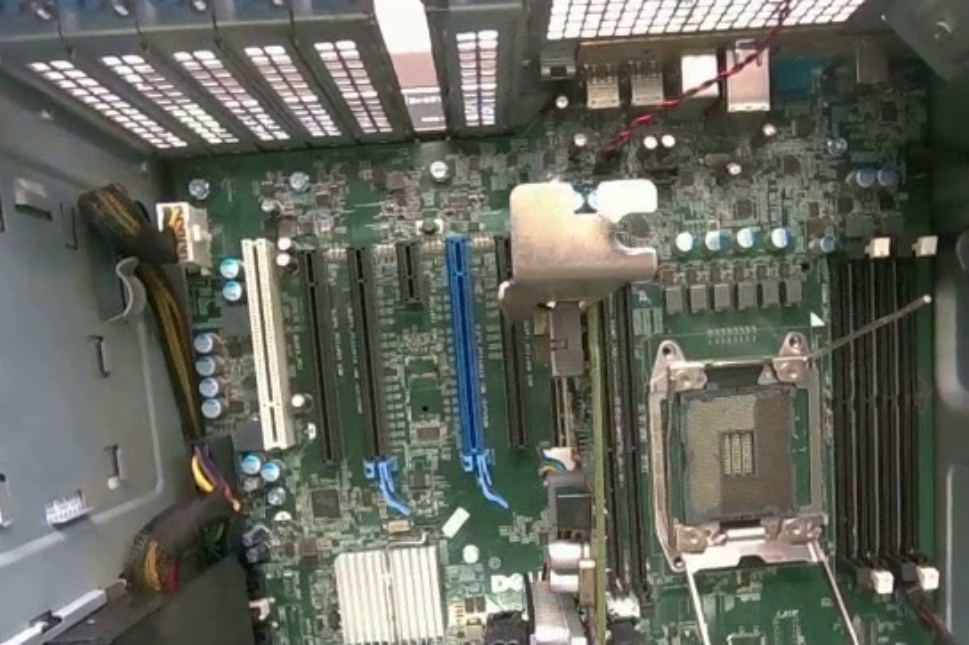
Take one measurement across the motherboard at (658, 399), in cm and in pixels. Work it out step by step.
True size: about 31.6 cm
Edge pixels: (204, 410), (929, 393)
Apparent size = sqrt((929 - 204)^2 + (410 - 393)^2) = 725 px
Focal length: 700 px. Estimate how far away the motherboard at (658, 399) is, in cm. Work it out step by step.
Depth = focal length * true size / apparent size = 700 * 31.6 / 725 = 30.5 cm
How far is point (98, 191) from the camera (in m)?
0.227
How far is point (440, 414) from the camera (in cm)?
30.3
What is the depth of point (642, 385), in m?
0.305
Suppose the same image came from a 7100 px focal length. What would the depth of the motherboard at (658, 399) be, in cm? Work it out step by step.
Depth = focal length * true size / apparent size = 7100 * 31.6 / 725 = 309.5 cm
